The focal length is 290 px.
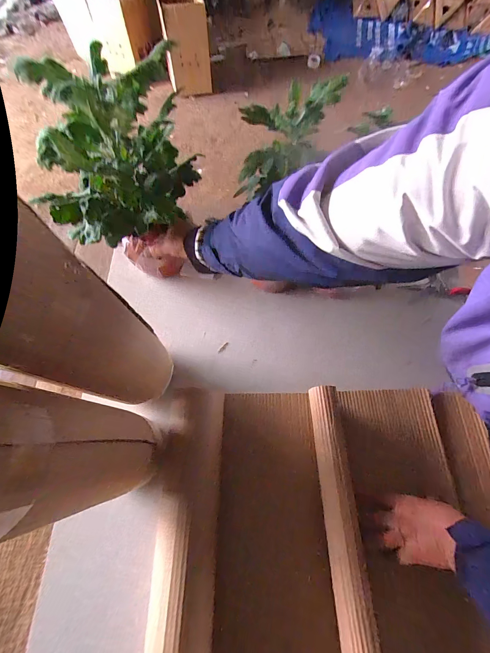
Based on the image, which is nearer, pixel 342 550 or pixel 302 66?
pixel 342 550

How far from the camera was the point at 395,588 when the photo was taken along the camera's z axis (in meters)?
0.46

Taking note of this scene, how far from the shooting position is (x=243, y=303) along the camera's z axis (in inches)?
24.95

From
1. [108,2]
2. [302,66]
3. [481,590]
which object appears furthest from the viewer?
[302,66]

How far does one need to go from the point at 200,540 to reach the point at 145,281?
518 millimetres

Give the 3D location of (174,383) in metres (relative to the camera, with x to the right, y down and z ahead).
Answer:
(-0.140, 0.114, 0.568)

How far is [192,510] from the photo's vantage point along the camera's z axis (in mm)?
500

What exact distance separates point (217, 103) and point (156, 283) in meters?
2.17

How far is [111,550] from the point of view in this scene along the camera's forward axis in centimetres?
47.8

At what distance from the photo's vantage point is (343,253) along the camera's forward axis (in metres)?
0.26

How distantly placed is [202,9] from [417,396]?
2405mm

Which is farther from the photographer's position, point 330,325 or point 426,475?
point 330,325

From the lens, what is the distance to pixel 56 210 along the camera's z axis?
42.1cm

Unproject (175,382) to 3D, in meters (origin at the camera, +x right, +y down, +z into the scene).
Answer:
(-0.139, 0.112, 0.571)

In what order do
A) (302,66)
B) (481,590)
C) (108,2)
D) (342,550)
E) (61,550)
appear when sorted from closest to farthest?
(481,590)
(342,550)
(61,550)
(108,2)
(302,66)

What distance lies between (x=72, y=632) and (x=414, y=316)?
2.549ft

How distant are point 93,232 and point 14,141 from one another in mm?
2349

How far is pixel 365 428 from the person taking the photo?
52.1 centimetres

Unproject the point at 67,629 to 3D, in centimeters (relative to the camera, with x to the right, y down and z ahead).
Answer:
(-27.1, 46.3, 43.8)

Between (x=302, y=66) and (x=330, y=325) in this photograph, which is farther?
(x=302, y=66)

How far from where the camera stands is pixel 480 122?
14.7cm

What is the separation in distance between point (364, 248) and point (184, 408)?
0.37 m

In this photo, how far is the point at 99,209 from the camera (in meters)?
0.47
